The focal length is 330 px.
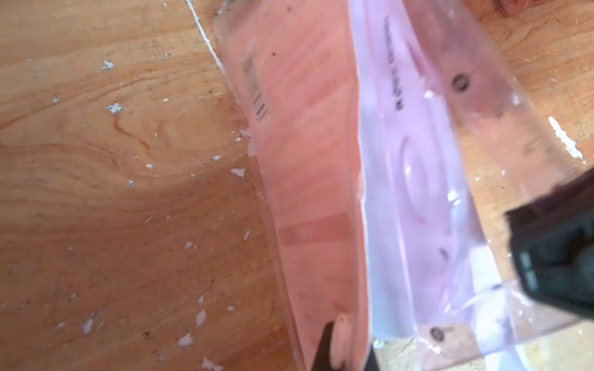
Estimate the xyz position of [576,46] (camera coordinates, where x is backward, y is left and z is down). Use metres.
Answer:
(-0.181, -0.180, -0.084)

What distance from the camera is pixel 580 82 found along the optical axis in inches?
6.95

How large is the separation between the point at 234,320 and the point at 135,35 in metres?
0.121

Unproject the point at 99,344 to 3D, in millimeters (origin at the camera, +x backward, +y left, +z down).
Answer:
(-132, 68, 51)

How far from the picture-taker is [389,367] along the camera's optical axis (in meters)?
0.141

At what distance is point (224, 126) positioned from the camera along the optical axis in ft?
0.486

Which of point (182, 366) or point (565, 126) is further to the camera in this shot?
point (565, 126)

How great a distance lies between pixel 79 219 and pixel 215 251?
5.0cm

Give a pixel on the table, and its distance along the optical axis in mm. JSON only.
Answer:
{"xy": [21, 122], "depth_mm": 140}

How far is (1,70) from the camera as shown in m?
0.142

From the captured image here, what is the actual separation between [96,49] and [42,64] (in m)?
0.020

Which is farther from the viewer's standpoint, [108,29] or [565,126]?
[565,126]

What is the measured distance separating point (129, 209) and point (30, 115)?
0.051 meters

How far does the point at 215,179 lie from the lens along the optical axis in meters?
0.144

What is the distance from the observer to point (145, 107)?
14.6 centimetres

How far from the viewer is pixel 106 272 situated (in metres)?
0.135

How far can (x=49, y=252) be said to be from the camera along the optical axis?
13.5 centimetres
